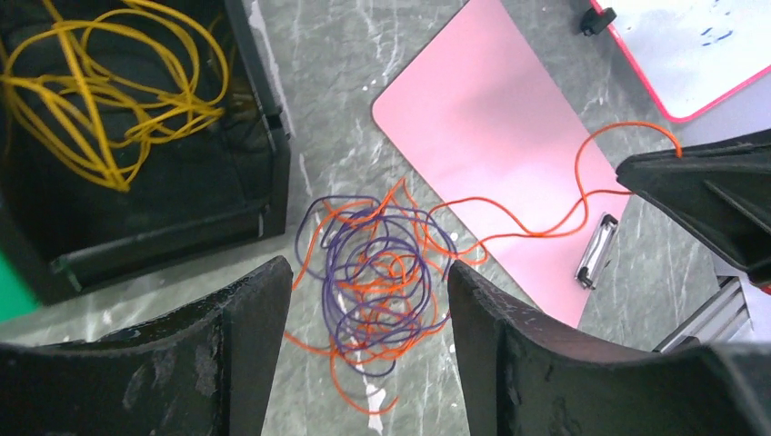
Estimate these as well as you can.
> Of left or right, which half of the picture lacks the part of the black plastic bin seen at (202, 204)? Return JSON.
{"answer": "right"}
> Suppose the black plastic bin seen at (202, 204) and a cup placed at the exact middle of the image trade positions. Which way does the black plastic bin seen at (202, 204) travel, left or right? Return JSON.
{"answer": "right"}
